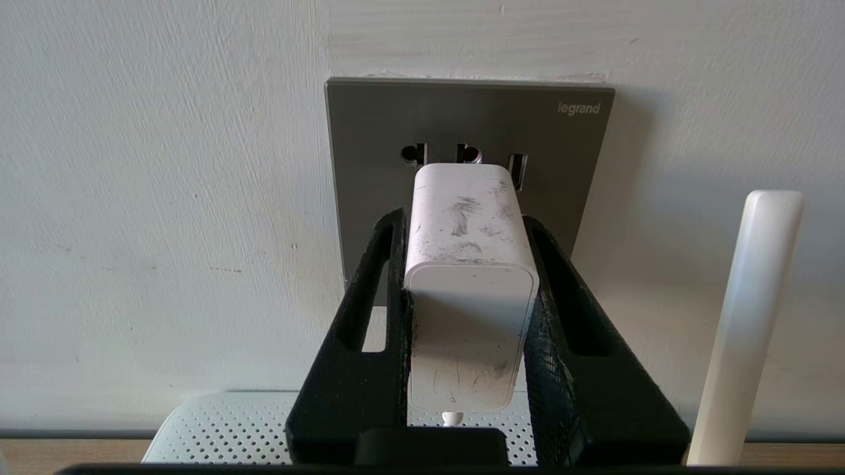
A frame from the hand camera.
What's the actual width across the white adapter seen at 471,269 (cm)?
Answer:
2.8
How much does the white adapter seen at 471,269 measure along its longest side (cm)?
Answer:
6.8
